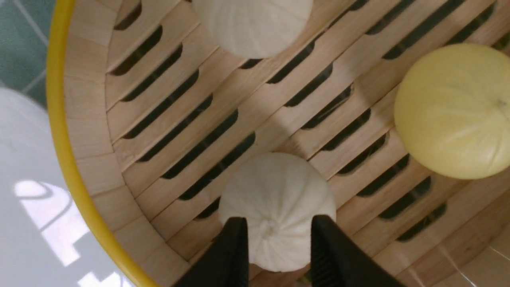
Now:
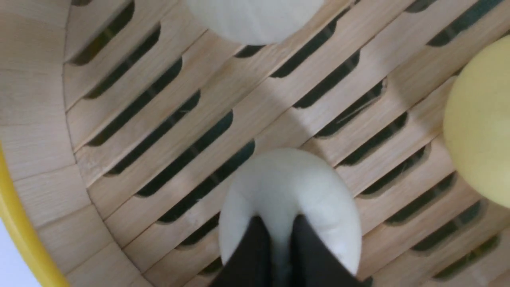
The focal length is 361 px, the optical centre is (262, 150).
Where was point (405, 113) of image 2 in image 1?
[369, 109]
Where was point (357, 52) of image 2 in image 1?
[330, 64]
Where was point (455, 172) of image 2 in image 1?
[408, 154]
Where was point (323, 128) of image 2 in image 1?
[307, 122]
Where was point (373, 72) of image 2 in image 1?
[343, 79]
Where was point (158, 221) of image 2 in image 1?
[179, 198]
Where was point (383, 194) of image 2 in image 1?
[355, 172]
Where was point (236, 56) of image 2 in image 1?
[240, 67]
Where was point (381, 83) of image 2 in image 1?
[349, 87]
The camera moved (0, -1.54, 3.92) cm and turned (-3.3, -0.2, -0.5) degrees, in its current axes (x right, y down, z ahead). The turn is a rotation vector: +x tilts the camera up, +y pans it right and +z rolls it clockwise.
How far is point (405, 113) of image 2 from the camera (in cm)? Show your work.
Match in image 1: (369, 109)
Lens distortion: small
Without the rotation = (369, 109) rotated by (3.3, 0.2, 0.5) degrees = (372, 89)
Shift in x = 372 - 405 = -33 px
Pixels from centre = 372 - 262 = 110 px
Depth = (focal length · move right - pixels from centre · move ahead) / shift = (361 · 0 - 110 · 3.92) / (-33) = (0 - 431.2) / (-33) = -431.2 / (-33) = 13.1 cm
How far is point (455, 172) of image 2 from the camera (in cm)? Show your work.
Match in image 1: (408, 154)
Lens distortion: small
Without the rotation = (408, 154) rotated by (3.3, 0.2, 0.5) degrees = (410, 134)
Shift in x = 410 - 455 = -45 px
Pixels from centre = 410 - 262 = 148 px
Depth = (focal length · move right - pixels from centre · move ahead) / shift = (361 · 0 - 148 · 3.92) / (-45) = (0 - 580.16) / (-45) = -580.16 / (-45) = 12.9 cm
